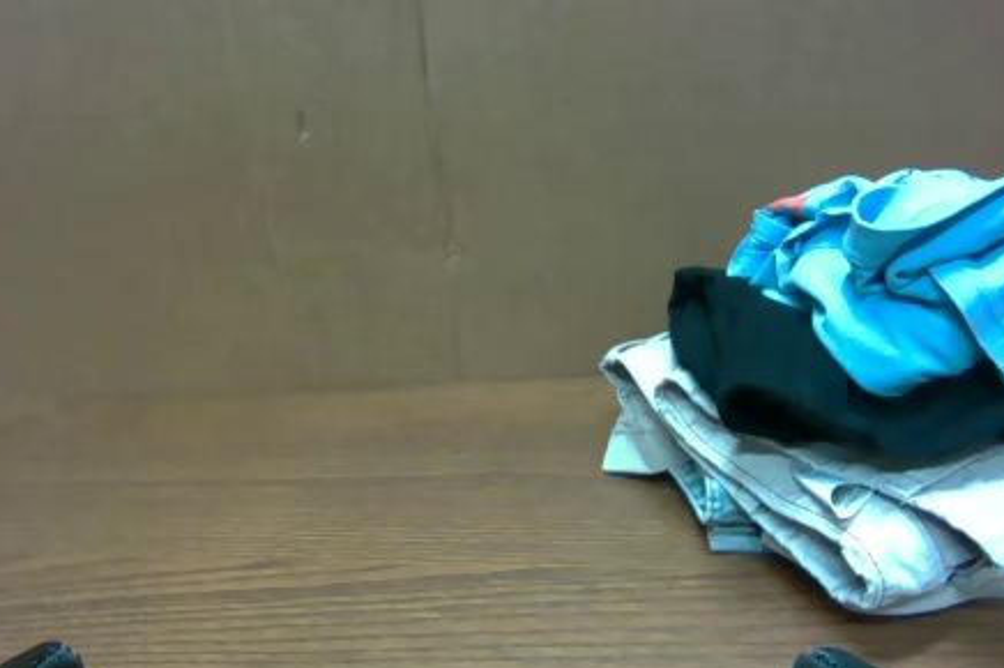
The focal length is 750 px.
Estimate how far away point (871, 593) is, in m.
0.304
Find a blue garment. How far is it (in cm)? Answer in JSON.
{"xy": [952, 268], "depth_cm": 29.9}
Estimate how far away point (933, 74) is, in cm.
47.9
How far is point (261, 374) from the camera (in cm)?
68.2
